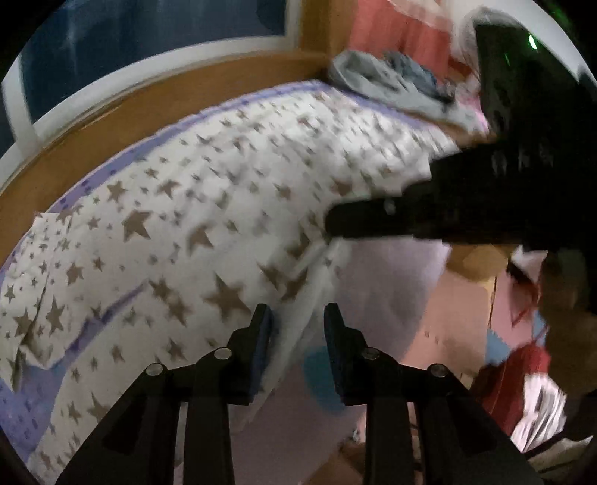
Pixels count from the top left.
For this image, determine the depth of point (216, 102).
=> Looks like 33.1 centimeters.
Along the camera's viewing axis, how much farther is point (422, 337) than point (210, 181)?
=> Just about 69.8 centimeters.
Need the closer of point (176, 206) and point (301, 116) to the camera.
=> The closer one is point (176, 206).
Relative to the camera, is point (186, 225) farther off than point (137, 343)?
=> Yes.
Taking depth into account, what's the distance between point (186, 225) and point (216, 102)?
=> The distance is about 30.5 centimeters.
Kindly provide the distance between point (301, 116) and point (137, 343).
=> Roughly 31.9 centimeters.
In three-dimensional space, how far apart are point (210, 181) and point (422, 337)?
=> They're about 105.7 centimeters apart.
